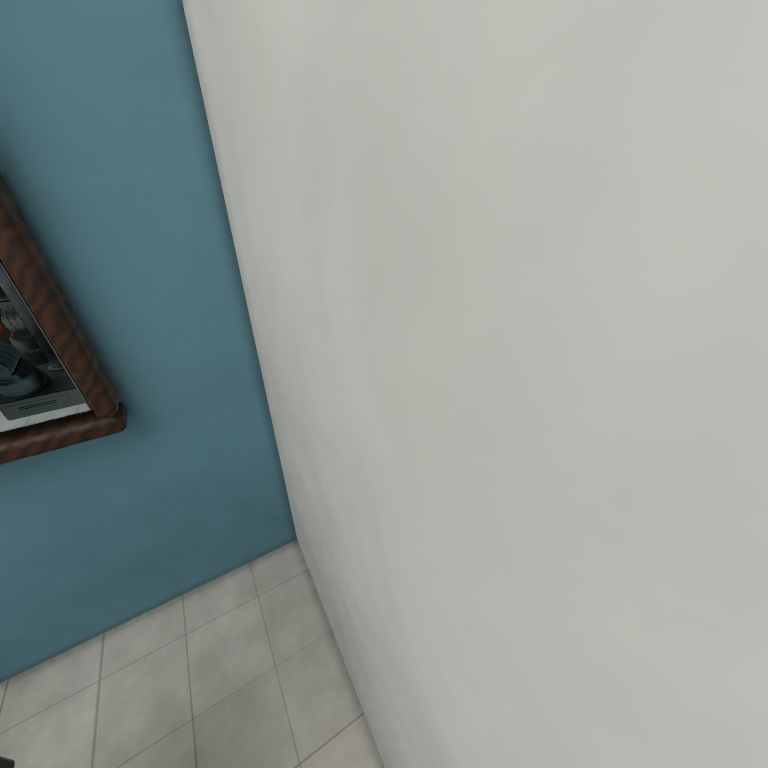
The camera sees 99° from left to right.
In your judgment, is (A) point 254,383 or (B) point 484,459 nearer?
(B) point 484,459

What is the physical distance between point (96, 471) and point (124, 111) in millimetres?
989

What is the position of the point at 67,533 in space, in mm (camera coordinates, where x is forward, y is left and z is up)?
(1089, 1057, -499)

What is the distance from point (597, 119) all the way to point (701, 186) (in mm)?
43

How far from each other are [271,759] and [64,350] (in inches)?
57.65

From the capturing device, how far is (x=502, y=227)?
0.159 meters

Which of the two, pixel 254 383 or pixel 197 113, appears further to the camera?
pixel 254 383

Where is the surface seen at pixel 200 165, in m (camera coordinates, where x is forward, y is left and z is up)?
(0.788, 0.444, 0.528)

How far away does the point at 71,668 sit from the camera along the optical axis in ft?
4.264

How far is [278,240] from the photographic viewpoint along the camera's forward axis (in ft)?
1.668

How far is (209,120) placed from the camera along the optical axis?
0.736 metres

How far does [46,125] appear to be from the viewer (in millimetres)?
641

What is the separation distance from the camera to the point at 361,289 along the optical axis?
30.7 cm

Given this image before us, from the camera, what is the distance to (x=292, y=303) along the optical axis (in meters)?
0.537

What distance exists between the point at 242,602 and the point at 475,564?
1686 millimetres

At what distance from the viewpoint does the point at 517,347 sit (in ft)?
0.558

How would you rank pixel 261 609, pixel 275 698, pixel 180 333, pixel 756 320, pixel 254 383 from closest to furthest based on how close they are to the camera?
1. pixel 756 320
2. pixel 180 333
3. pixel 254 383
4. pixel 275 698
5. pixel 261 609

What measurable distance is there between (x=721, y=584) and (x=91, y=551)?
1660 millimetres

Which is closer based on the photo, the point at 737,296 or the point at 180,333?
the point at 737,296

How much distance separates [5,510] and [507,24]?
1515 millimetres

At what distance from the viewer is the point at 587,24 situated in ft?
0.360

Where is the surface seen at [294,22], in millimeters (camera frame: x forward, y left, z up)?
(281, 77, 312)

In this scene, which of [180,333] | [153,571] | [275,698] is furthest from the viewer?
[153,571]
